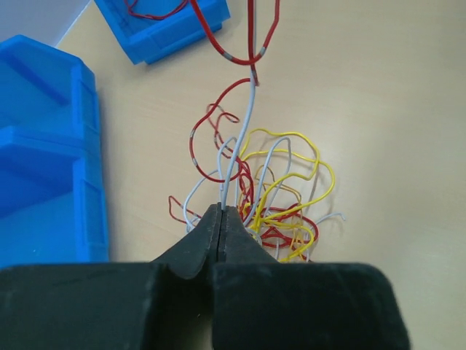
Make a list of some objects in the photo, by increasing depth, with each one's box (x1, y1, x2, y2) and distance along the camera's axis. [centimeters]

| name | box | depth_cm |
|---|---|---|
| red wire | [261, 203, 319, 247] | 28.6 |
| red wire | [209, 112, 240, 159] | 35.6 |
| blue plastic bin | [0, 36, 108, 268] | 36.4 |
| blue plastic bin | [95, 0, 230, 64] | 37.7 |

